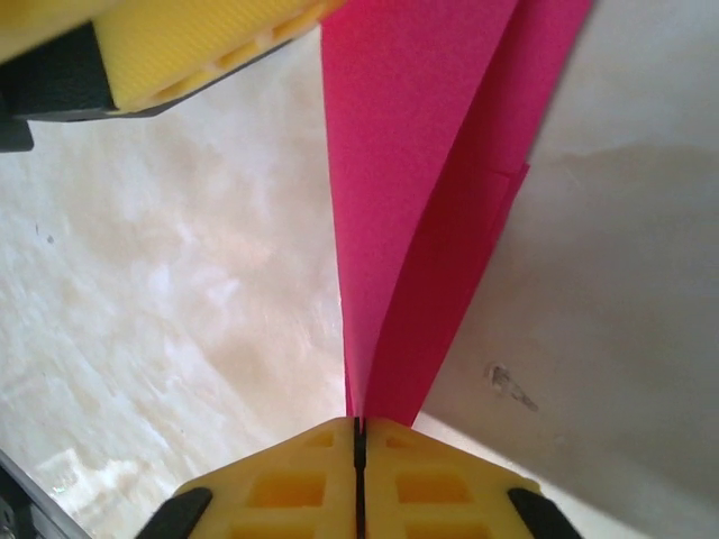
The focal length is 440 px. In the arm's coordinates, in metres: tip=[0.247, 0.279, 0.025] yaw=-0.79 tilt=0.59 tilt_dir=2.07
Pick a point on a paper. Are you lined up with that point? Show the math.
Paper: pixel (438, 87)
Where the gripper would land: (382, 421)
Offset right in the image ≈ 0.008 m
Offset up in the image ≈ 0.071 m
Image right, in the arm's axes = (cos(yaw), sin(yaw)) = (cos(-0.79), sin(-0.79)) = (0.704, -0.710)
Image up, in the arm's axes = (-sin(yaw), cos(yaw)) = (0.710, 0.704)
Move = offset right × image right + offset up × image up = 0.008 × (0.704, -0.710) + 0.071 × (0.710, 0.704) = (0.056, 0.044) m
New position = tip + move = (0.247, 0.279) + (0.056, 0.044) = (0.303, 0.323) m
Distance to move = √(0.056² + 0.044²) = 0.071 m
Lined up (within 0.02 m)? 0.071 ≥ 0.02, so no
